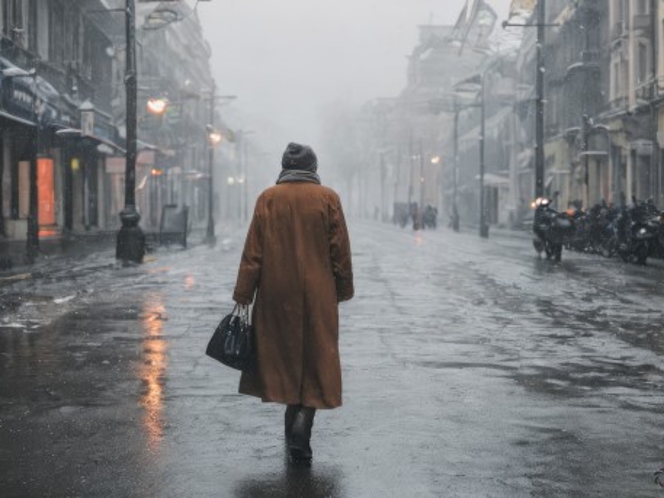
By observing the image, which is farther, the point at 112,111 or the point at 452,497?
the point at 112,111

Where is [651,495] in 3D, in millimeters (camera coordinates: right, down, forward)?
(1456, 1125, 5404)

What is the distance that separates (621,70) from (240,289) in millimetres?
43571

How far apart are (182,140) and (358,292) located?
5783cm

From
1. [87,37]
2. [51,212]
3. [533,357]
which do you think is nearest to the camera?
[533,357]

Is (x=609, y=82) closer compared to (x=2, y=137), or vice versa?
(x=2, y=137)

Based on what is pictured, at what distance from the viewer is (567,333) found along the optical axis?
12.4 meters

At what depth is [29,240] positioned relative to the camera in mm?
25382

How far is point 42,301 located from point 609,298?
7.97m

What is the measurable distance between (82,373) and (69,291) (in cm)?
888

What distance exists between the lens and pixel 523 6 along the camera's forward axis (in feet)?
157

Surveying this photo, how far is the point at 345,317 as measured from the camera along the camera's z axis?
47.1 ft

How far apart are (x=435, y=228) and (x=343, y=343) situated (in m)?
65.0

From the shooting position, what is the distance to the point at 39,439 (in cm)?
676

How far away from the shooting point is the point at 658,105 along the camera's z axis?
134ft

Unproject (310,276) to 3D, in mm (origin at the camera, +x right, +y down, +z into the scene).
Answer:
(-114, 145, 6264)

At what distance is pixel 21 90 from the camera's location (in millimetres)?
27519

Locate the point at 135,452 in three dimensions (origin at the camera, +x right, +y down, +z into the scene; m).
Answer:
(-1.05, 1.09, 6.39)

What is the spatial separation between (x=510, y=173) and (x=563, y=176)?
16423 mm

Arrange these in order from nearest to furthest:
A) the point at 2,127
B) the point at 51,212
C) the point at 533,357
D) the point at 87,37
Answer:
1. the point at 533,357
2. the point at 2,127
3. the point at 51,212
4. the point at 87,37

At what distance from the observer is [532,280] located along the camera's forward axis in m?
21.2

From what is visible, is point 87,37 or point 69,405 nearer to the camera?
point 69,405

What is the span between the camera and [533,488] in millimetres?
5537
